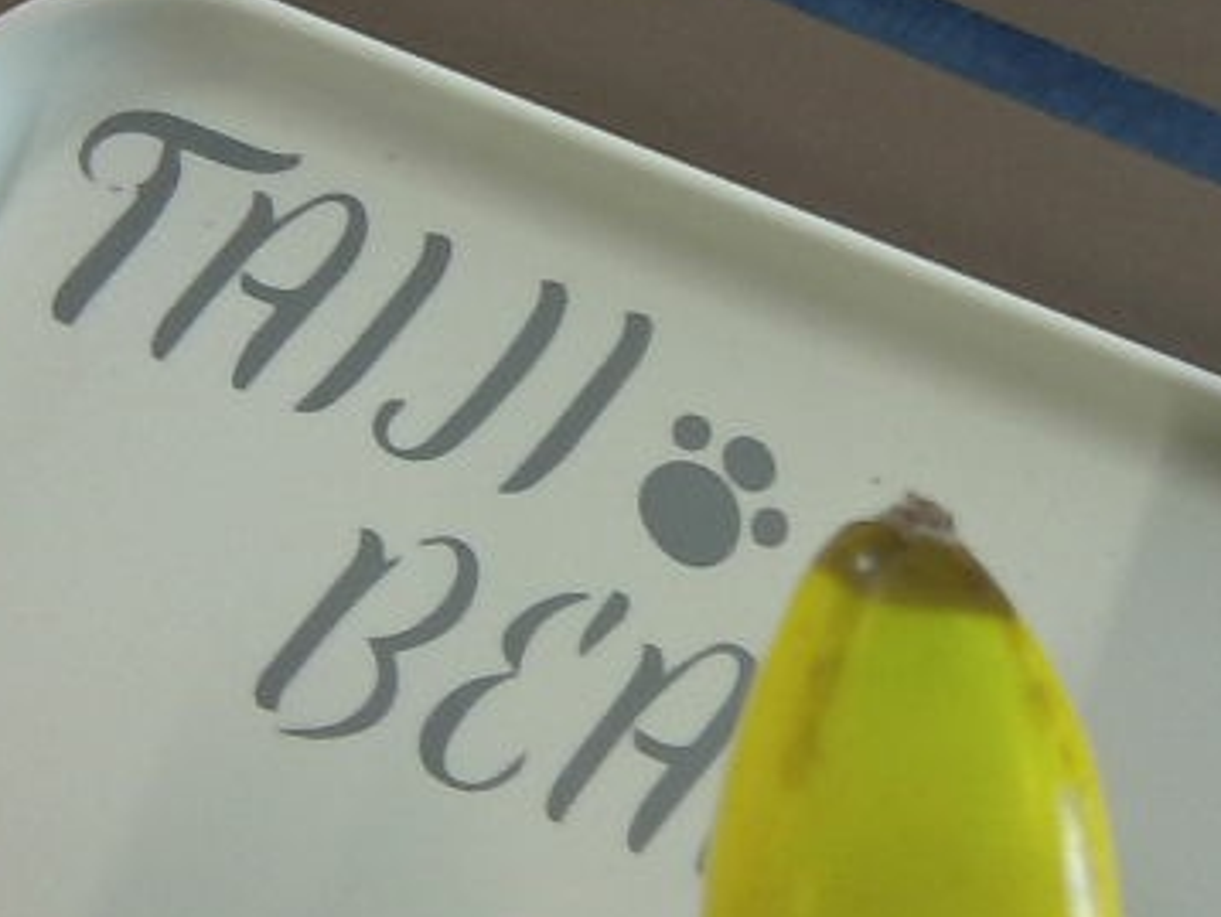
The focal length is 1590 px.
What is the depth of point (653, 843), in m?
0.203
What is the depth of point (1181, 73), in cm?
22.3
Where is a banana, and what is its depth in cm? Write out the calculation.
Pixel: (912, 881)
Edge pixels: (728, 770), (1093, 770)
Span in the image = 1093 - 728 = 365 px
Physical span: about 3.1 cm
Depth = focal length * physical span / span in the image = 1590 * 3.1 / 365 = 13.5 cm
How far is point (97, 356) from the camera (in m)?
0.206
